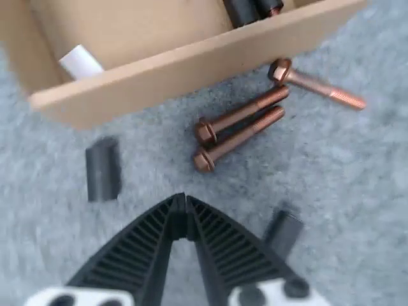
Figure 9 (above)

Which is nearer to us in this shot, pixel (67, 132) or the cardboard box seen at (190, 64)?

cardboard box seen at (190, 64)

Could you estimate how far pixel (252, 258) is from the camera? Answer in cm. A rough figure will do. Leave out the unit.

9

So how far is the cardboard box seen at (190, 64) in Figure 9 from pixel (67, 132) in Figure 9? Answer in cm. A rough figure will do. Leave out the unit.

10

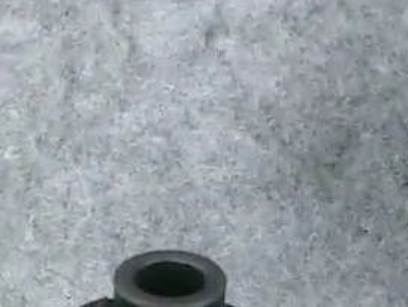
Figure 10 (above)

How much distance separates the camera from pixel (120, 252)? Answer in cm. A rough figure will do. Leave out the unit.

22

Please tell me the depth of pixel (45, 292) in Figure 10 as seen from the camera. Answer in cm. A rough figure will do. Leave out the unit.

23

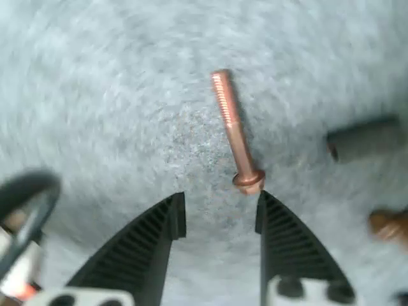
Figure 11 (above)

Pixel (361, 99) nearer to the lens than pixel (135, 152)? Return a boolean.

true

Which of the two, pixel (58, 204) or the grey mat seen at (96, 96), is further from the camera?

pixel (58, 204)

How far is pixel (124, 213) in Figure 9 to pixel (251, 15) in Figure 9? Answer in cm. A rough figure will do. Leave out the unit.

16

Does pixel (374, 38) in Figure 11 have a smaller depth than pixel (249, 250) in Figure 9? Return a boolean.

false

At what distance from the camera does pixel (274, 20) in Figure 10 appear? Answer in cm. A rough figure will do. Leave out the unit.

23

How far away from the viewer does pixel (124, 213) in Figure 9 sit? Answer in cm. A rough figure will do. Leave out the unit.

20

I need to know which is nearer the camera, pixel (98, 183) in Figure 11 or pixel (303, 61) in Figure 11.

pixel (303, 61) in Figure 11

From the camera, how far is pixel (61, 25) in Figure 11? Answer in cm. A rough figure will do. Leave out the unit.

15

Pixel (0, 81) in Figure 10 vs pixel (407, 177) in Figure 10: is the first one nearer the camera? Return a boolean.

false

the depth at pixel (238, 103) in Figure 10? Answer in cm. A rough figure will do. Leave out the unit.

22

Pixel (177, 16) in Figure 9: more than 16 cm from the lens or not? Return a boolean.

true

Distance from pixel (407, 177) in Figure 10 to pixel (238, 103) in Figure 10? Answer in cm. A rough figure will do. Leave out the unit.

6

